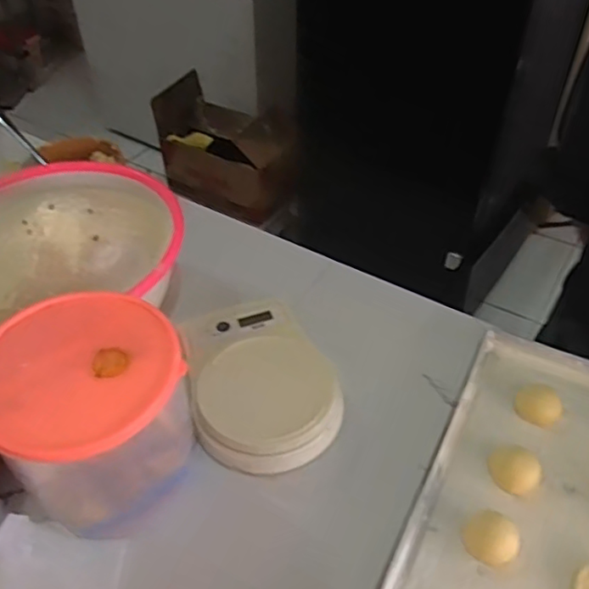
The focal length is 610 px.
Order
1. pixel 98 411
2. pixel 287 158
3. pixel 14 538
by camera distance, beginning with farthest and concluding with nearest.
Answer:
1. pixel 287 158
2. pixel 14 538
3. pixel 98 411

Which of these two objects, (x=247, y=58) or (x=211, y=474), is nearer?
(x=211, y=474)

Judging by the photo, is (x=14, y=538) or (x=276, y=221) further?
(x=276, y=221)

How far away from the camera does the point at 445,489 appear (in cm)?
53.0

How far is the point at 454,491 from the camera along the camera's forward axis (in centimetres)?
52.8

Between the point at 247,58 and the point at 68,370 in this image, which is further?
the point at 247,58

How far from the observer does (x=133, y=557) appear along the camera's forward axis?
49.0 centimetres

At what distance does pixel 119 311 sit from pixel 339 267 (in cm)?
30.9

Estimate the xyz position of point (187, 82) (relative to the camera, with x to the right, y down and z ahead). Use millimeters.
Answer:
(-315, -620, 1800)

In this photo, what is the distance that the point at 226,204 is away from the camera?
183.2 centimetres

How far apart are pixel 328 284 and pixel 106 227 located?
0.253m

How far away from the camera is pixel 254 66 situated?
1.788 m

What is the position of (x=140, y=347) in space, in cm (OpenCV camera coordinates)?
(-11.7, 4.0, 46.7)

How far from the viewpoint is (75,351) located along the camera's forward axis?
0.461 metres

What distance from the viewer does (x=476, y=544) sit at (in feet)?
1.617

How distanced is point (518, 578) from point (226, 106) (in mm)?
1625

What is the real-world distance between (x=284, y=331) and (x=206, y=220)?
16.1cm

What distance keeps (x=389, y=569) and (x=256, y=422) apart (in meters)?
0.169

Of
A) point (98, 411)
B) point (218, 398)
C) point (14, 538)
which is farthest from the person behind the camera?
point (218, 398)

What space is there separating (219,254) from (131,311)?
0.229 meters

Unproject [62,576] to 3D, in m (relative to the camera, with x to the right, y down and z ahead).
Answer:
(-0.175, 0.212, 0.463)

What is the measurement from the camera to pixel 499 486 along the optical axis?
0.528 meters

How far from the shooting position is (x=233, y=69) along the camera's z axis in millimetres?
1793
